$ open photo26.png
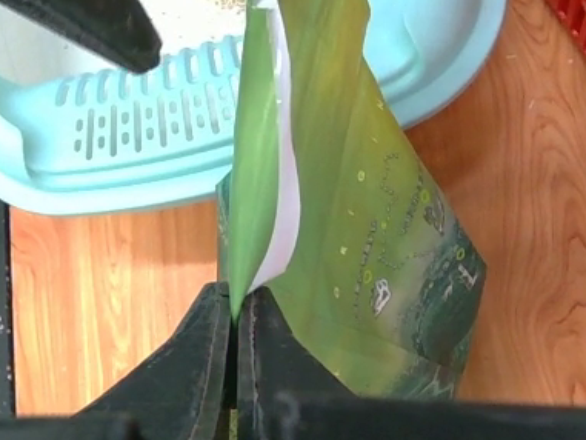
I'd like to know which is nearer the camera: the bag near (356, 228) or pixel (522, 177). the bag near (356, 228)
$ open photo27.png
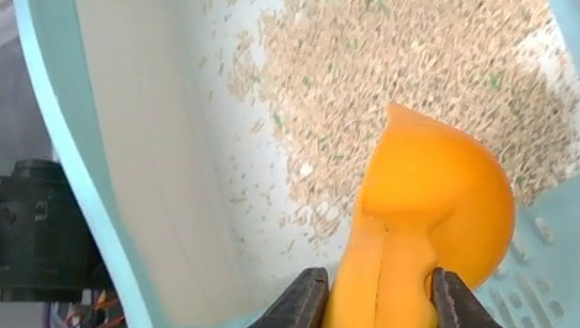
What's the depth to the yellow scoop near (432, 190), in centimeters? around 17.3 centimeters
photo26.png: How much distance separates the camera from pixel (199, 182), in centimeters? around 35.0 centimeters
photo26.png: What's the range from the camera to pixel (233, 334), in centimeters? around 11.3 centimeters
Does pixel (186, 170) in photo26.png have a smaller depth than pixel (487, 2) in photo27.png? yes
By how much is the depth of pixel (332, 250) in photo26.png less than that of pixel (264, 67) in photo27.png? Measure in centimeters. 31.3 centimeters
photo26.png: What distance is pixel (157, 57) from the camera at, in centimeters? around 15.3 centimeters
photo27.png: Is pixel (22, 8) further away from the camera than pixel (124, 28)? no
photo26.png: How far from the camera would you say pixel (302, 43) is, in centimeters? around 15.2 centimeters
